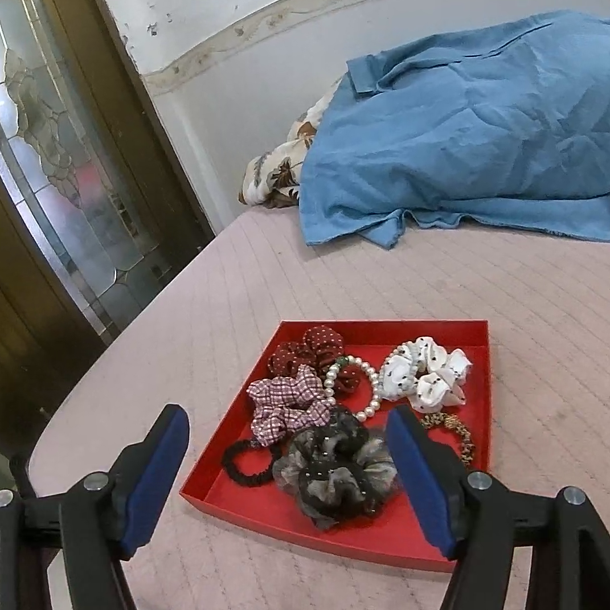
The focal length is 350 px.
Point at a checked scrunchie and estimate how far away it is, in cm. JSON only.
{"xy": [289, 404], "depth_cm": 32.2}
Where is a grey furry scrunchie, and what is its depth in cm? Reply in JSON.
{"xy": [338, 472], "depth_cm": 23.5}
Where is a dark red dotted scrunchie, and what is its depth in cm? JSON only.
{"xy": [309, 352], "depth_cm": 37.4}
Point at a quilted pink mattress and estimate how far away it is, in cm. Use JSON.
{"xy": [577, 290], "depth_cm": 33.2}
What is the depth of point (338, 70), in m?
0.783
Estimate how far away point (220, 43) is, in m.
0.848
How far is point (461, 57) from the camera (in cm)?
55.8
